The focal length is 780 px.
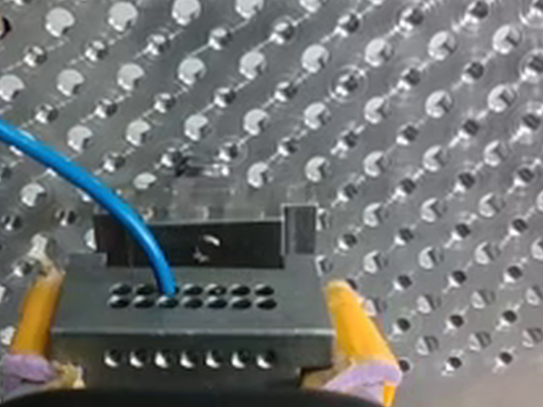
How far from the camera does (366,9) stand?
0.249 m

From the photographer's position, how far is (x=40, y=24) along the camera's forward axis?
240 mm

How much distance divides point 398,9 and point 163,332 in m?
0.159

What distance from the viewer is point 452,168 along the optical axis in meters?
0.278

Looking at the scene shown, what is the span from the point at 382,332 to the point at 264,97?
0.108 metres

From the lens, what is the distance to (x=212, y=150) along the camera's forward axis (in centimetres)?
26.6

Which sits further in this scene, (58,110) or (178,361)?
(58,110)

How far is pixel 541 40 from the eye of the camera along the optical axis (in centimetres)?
25.9

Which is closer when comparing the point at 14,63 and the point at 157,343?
the point at 157,343

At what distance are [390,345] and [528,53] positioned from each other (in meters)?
0.121

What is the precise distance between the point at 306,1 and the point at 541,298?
0.147 m

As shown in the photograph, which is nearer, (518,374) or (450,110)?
(450,110)

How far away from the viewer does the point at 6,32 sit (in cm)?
24.0

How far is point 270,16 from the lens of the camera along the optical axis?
0.247 meters

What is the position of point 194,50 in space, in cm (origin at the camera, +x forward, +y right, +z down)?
(24.9, -2.5, -4.9)

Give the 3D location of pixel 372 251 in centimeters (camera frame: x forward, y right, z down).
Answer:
(29.1, 3.6, 1.7)

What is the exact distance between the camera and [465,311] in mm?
308

